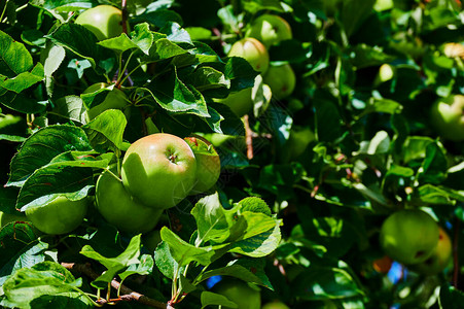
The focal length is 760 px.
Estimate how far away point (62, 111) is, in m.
0.827
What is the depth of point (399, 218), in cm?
108.3
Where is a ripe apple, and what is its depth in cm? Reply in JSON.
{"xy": [159, 170], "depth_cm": 72.7}
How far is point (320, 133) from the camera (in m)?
1.060
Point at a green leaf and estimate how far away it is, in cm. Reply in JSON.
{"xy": [45, 149], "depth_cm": 75.6}
